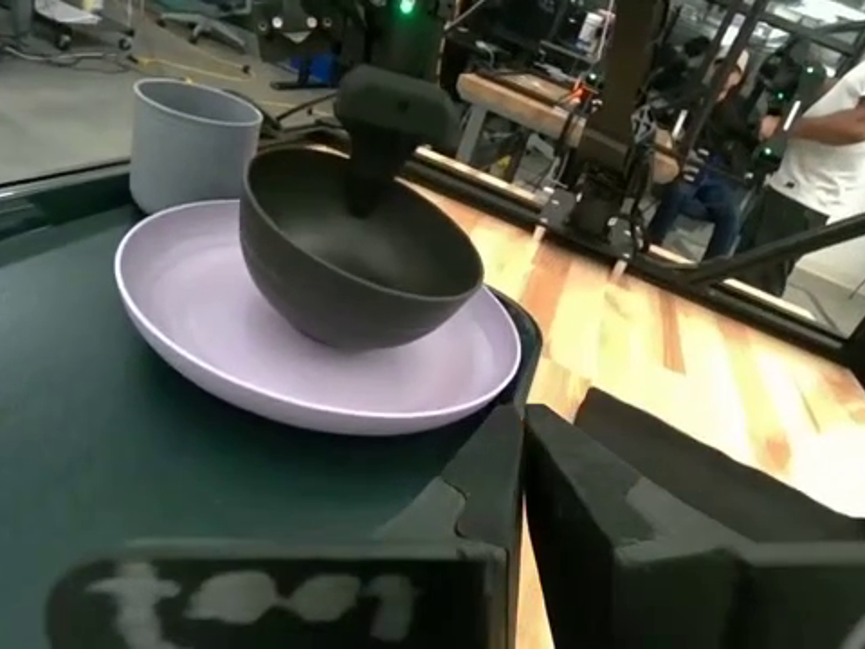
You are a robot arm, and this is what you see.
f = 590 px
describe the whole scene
A dark green tray sits on a light wood tabletop, with a grey cup and a lilac plate on it and a dark bowl tilted over the plate, with a black gripper-like part at the bowl's rim. Black gripper fingers show at the bottom of the frame. Behind the table are black frame bars, cables, equipment and a couple of people.

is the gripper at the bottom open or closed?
Looks closed

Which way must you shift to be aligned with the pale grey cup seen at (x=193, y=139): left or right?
left

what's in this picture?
A wrist camera view of a dark tray holding a lilac plate, a dark bowl and a grey cup, on a wooden table in a workshop-like room.

